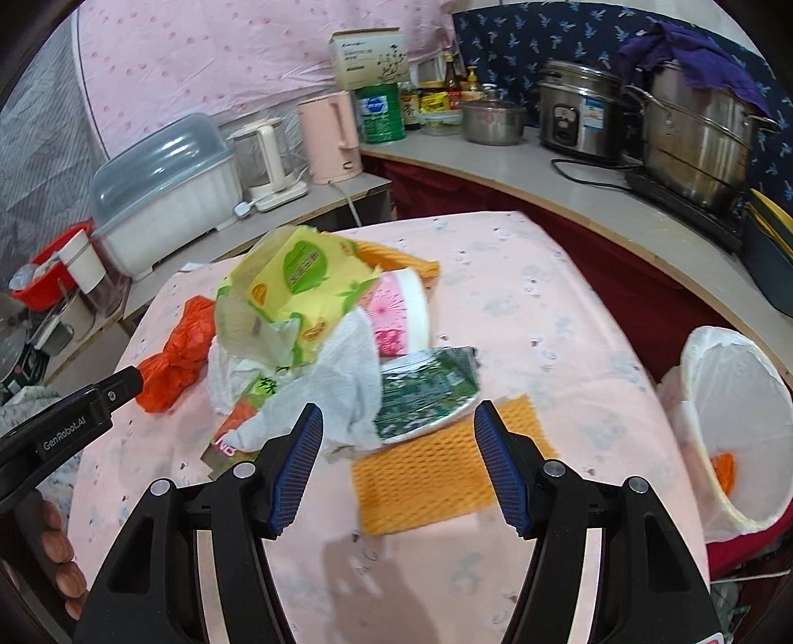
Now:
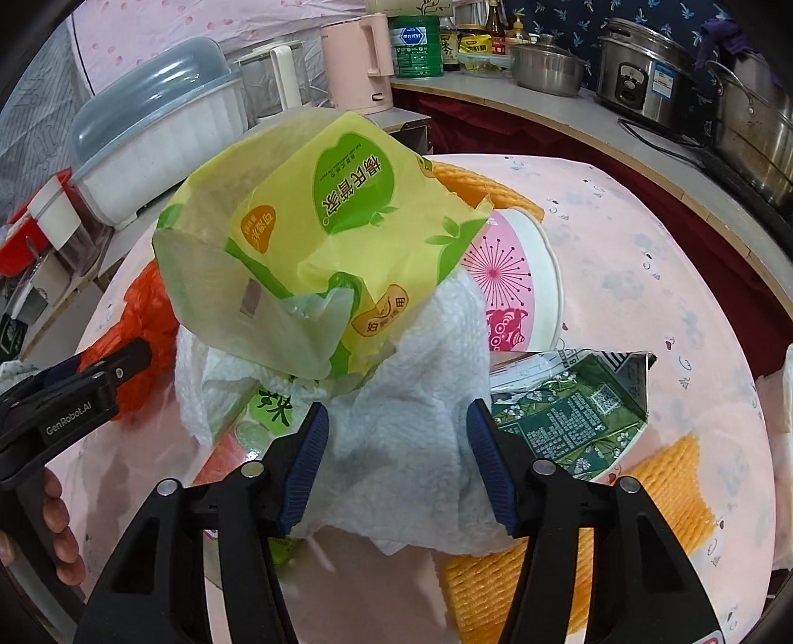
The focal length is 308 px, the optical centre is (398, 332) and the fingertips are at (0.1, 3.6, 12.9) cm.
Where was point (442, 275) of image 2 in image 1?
[345, 311]
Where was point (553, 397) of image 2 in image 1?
[424, 376]
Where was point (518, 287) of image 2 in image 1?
[397, 316]
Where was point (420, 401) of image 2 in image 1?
[338, 374]
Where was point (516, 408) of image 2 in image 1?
[399, 381]
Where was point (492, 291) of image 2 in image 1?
[381, 320]
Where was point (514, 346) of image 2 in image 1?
[396, 350]
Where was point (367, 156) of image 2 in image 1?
[310, 251]
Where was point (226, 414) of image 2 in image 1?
[242, 391]
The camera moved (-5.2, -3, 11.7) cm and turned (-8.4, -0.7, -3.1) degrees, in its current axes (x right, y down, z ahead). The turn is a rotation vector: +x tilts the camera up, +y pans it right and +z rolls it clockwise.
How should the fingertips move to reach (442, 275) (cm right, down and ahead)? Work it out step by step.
Same point in image 1: (345, 311)
Lens distortion: small
With the camera's turn undone = (345, 311) rotated by (8.4, 0.7, 3.1) degrees = (350, 262)
Parallax in x = 350 - 442 = -92 px
Pixels from centre = 350 - 398 = -48 px
Depth = (focal length * move right - pixels from centre * move ahead) / parallax = (308 * (-5.2) - (-48) * 11.7) / (-92) = (-1601.6 - (-561.6)) / (-92) = -1040 / (-92) = 11.3 cm
Right of the camera = (x - centre x) * depth / focal length = (442 - 398) * 11.3 / 308 = 1.6 cm
Down from the camera = (y - centre y) * depth / focal length = (275 - 332) * 11.3 / 308 = -2.1 cm
Offset = (right, down, depth) - fingertips = (1.6, -2.1, 11.3) - (0.1, 3.6, 12.9) = (1.5, -5.7, -1.6) cm
Between the fingers? no
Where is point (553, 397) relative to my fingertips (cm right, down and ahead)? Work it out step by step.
Same point in image 1: (424, 376)
Lens distortion: too large to triangulate
Depth by eye: about 12.7 cm
Right of the camera: about 7.2 cm
Down from the camera: about 3.0 cm
Offset = (right, down, depth) - fingertips = (7.2, 3.0, 12.7) - (0.1, 3.6, 12.9) = (7.1, -0.6, -0.2) cm
Between the fingers? no
